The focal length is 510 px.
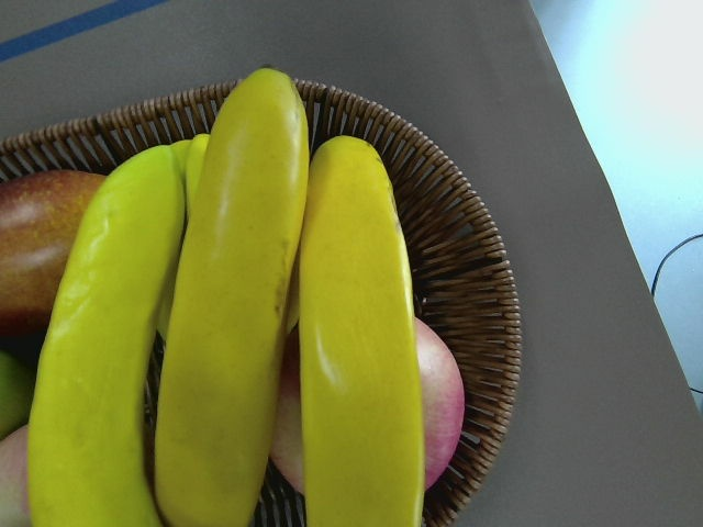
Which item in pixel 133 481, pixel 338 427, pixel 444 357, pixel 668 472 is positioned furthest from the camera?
pixel 668 472

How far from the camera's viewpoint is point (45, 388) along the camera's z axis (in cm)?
15.9

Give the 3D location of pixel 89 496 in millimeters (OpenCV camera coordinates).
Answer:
(-80, 72, 154)

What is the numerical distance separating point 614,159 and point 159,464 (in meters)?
0.29

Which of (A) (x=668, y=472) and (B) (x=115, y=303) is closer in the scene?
(B) (x=115, y=303)

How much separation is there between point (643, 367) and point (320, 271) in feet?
0.70

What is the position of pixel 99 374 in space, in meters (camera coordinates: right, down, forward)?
(-0.080, 0.036, 0.160)

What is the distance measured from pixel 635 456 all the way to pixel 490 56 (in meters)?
0.23

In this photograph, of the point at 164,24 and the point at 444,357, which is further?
the point at 164,24

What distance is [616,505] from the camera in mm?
264

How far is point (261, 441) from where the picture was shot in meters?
0.15

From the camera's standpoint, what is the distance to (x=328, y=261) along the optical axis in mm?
141

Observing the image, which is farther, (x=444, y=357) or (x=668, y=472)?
(x=668, y=472)

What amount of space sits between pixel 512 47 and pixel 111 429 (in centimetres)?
26.4

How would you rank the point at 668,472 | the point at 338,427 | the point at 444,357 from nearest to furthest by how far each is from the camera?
the point at 338,427
the point at 444,357
the point at 668,472

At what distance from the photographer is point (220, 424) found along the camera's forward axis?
14.8 cm

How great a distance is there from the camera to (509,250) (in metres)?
0.27

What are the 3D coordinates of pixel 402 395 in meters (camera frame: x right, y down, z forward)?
(0.013, 0.035, 0.132)

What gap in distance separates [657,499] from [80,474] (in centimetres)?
27.3

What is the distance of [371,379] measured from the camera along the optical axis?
12.9 centimetres

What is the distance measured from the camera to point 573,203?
273 mm

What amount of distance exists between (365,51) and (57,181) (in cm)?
16.8

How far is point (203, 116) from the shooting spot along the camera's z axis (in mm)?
240
